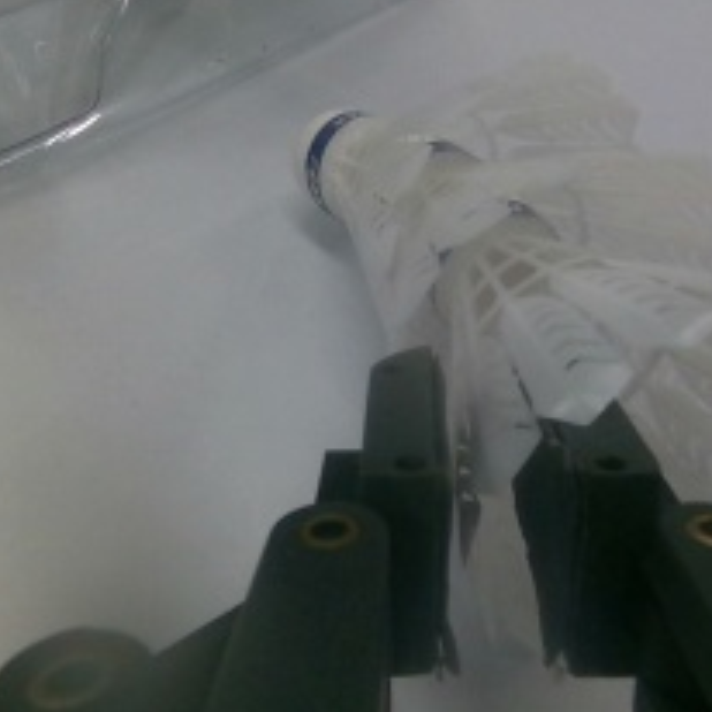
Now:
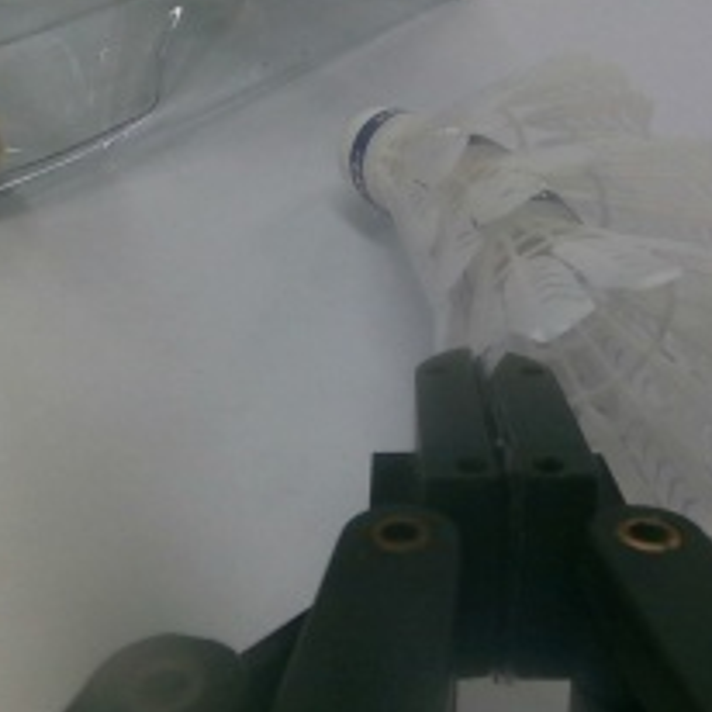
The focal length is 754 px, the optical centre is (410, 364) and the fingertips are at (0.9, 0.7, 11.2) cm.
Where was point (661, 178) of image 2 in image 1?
[645, 193]
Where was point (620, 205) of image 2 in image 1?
[601, 223]
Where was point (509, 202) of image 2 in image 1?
[475, 219]
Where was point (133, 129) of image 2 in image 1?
[73, 130]
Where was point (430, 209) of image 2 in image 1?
[389, 225]
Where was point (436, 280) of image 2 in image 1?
[395, 305]
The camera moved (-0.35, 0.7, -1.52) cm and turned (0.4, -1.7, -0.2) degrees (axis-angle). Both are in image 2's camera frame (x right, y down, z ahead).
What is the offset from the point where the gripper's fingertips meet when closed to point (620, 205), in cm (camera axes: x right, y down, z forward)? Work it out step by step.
In image 1: (601, 223)
Lens distortion: small
Corrected for the turn = (601, 223) rotated by (-0.4, 1.7, 0.2) degrees = (625, 228)
Parallax in y = 228 - 205 = 23 px
Pixels from centre = 228 - 364 = -136 px
Depth = (focal length × move down - pixels from centre × move ahead) / parallax = (754 × 0.7 - (-136) × (-1.52)) / 23 = (527.8 - 206.72) / 23 = 321.08 / 23 = 14.0 cm
Right of the camera = (x - centre x) × depth / focal length = (620 - 410) × 14.0 / 754 = 3.9 cm
Down from the camera = (y - centre y) × depth / focal length = (205 - 364) × 14.0 / 754 = -3.0 cm
From the fingertips = (right, down, depth) - fingertips = (3.9, -3.0, 14.0) - (0.9, 0.7, 11.2) = (3.0, -3.7, 2.8) cm
Between the fingers? no
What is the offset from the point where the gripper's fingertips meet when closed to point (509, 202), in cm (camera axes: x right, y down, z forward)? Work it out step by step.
In image 1: (475, 219)
Lens distortion: small
Corrected for the turn = (475, 219) rotated by (-0.4, 1.7, 0.2) degrees = (498, 224)
Parallax in y = 224 - 202 = 22 px
Pixels from centre = 224 - 364 = -140 px
Depth = (focal length × move down - pixels from centre × move ahead) / parallax = (754 × 0.7 - (-140) × (-1.52)) / 22 = (527.8 - 212.8) / 22 = 315 / 22 = 14.3 cm
Right of the camera = (x - centre x) × depth / focal length = (509 - 410) × 14.3 / 754 = 1.9 cm
Down from the camera = (y - centre y) × depth / focal length = (202 - 364) × 14.3 / 754 = -3.1 cm
From the fingertips = (right, down, depth) - fingertips = (1.9, -3.1, 14.3) - (0.9, 0.7, 11.2) = (1.0, -3.8, 3.1) cm
Between the fingers? no
